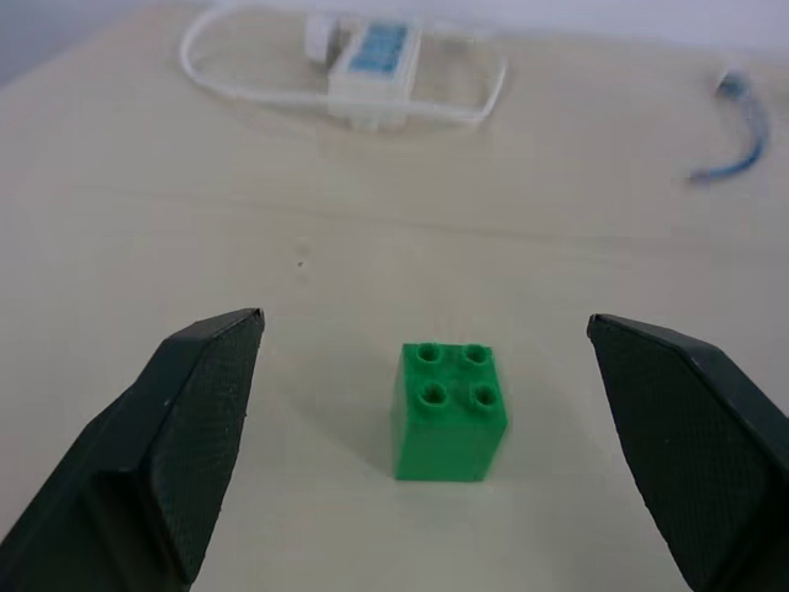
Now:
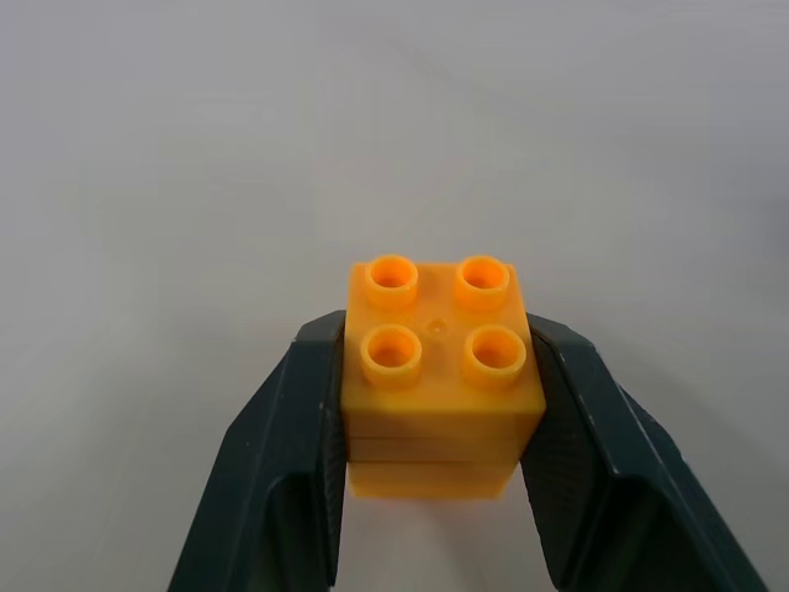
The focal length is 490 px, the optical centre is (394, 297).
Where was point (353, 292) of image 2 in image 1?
moved
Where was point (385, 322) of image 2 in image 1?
moved
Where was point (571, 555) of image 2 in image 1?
on the gripper
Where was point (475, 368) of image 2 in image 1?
moved
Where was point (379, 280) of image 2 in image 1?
moved
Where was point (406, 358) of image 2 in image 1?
moved
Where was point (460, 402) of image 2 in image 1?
moved
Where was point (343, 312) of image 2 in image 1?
moved
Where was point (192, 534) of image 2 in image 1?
on the gripper
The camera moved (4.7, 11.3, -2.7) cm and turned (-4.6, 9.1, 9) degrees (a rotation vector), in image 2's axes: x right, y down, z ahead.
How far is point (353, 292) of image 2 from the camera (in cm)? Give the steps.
Match in image 1: it moved, so can't triangulate
Depth by eye ~ 8.9 cm
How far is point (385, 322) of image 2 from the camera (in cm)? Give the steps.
Match in image 1: it moved, so can't triangulate
Depth by eye ~ 8.4 cm
